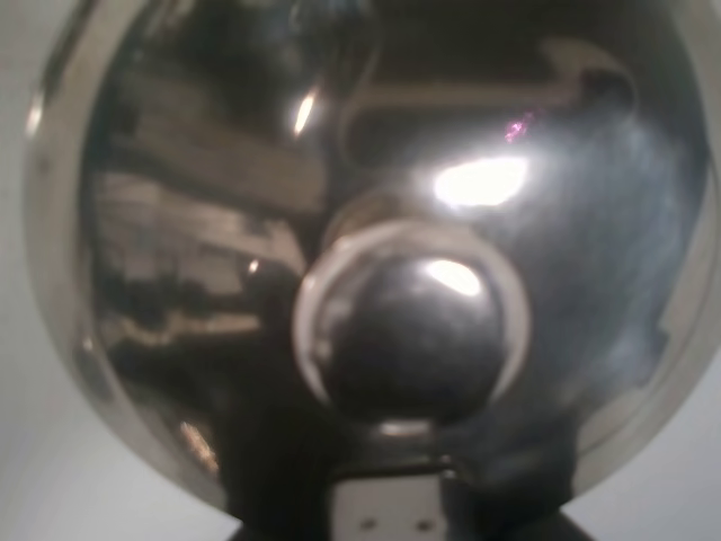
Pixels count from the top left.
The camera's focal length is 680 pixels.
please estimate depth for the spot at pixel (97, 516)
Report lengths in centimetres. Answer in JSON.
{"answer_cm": 21.5}
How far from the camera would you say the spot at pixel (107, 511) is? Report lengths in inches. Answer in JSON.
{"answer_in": 8.6}
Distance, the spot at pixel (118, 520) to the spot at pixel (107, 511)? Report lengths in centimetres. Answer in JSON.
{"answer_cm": 0.7}
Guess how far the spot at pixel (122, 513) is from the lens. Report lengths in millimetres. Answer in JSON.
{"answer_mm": 224}
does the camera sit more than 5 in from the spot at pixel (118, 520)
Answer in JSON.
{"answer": true}
